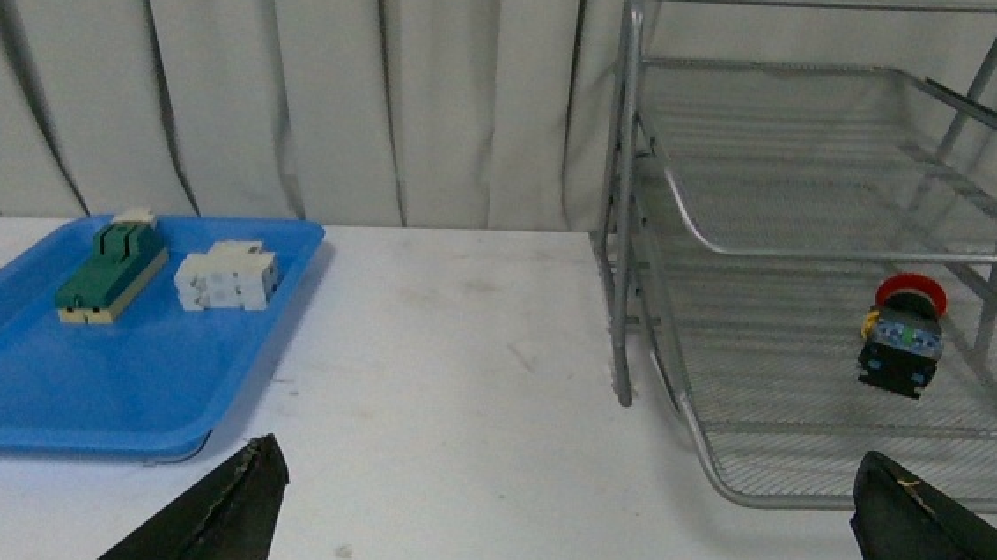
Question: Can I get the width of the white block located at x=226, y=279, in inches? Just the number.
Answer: 3.4

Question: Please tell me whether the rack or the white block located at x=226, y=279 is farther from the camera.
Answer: white block

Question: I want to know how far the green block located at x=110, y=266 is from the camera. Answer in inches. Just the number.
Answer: 24.5

